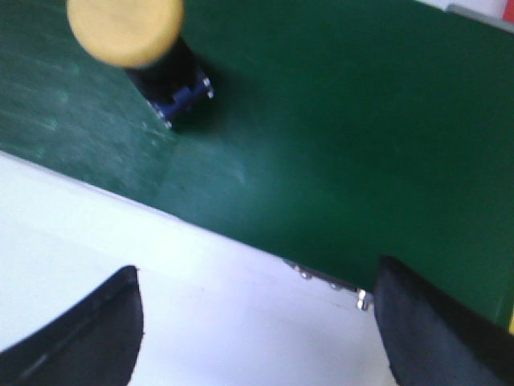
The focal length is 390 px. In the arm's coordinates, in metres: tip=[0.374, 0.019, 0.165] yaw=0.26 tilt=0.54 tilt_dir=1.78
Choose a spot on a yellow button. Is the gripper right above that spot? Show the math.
Yellow button: at (127, 34)
Going straight down, the gripper lands at: (256, 271)
Offset right in the picture ≈ -0.042 m
Offset up in the picture ≈ 0.083 m
Picture right, in the arm's axes = (cos(yaw), sin(yaw)) = (cos(0.26), sin(0.26)) = (0.966, 0.257)
Picture up, in the arm's axes = (-sin(yaw), cos(yaw)) = (-0.257, 0.966)
Move = offset right × picture right + offset up × picture up = -0.042 × (0.966, 0.257) + 0.083 × (-0.257, 0.966) = (-0.062, 0.069) m
Goal = tip + move = (0.374, 0.019) + (-0.062, 0.069) = (0.312, 0.088) m
Length of the move = √((-0.062)² + 0.069²) = 0.093 m
Lined up (within 0.02 m)? 0.093 ≥ 0.02, so no
